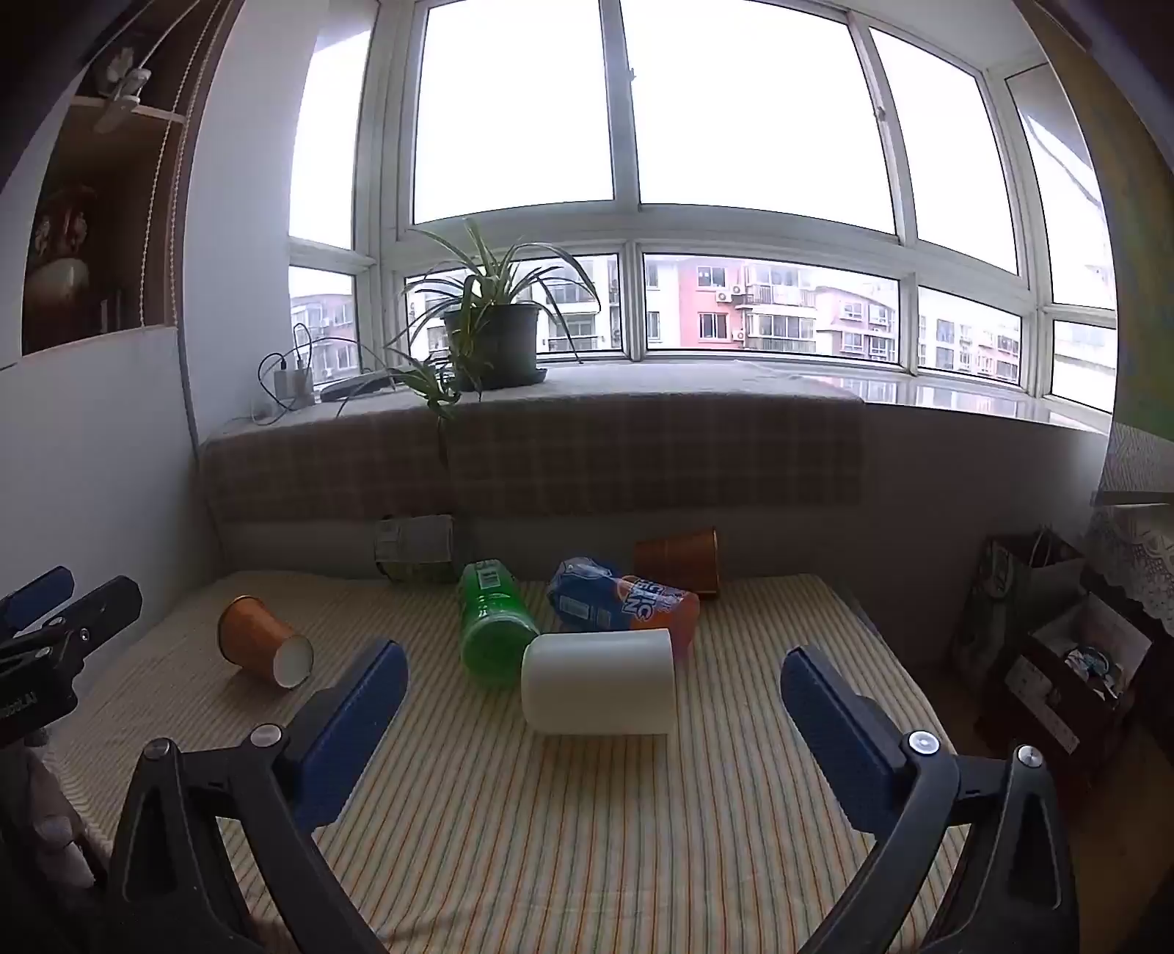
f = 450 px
<question>Would the green bottle at (499, 627) make it through a 5.2 inches-wide passage?</question>
<answer>yes</answer>
<question>What's the depth to the green bottle at (499, 627) in inches? Reply in plain English.</question>
<answer>From where the picture was taken, the green bottle at (499, 627) is about 12.8 inches away.</answer>
